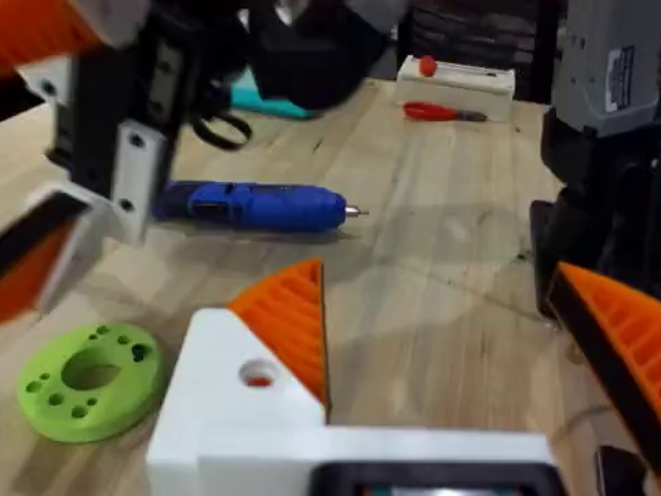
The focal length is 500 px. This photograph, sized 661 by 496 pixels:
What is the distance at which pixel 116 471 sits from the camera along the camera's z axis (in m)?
0.287

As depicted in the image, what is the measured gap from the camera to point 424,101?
793 mm

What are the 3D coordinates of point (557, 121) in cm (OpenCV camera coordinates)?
(18.0, -10.0, 40.3)

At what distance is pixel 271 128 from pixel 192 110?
45.9 cm

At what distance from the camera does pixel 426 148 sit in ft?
2.235

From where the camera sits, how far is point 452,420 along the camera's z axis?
0.336 meters

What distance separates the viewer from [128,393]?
30.7cm

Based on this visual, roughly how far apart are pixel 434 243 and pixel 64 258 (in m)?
0.361

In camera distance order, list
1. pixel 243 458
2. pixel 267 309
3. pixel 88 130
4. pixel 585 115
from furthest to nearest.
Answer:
pixel 585 115 → pixel 88 130 → pixel 267 309 → pixel 243 458

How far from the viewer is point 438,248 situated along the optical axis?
492 mm

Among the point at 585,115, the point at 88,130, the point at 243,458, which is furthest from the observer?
the point at 585,115

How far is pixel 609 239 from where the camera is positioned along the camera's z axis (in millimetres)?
405

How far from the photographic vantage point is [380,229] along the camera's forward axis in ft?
1.680

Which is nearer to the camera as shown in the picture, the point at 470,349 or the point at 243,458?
the point at 243,458

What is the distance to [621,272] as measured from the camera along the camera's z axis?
0.418 m

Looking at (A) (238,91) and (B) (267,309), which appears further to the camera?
(A) (238,91)

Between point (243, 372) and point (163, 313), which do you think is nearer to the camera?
point (243, 372)

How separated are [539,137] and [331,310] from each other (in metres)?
0.491

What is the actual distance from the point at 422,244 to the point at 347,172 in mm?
158

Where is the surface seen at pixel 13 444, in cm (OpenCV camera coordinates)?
(-18.9, 11.7, 29.4)

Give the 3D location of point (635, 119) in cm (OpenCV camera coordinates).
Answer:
(21.9, -9.2, 36.4)

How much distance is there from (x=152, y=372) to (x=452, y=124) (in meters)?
0.588

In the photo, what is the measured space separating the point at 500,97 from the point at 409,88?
0.137 metres
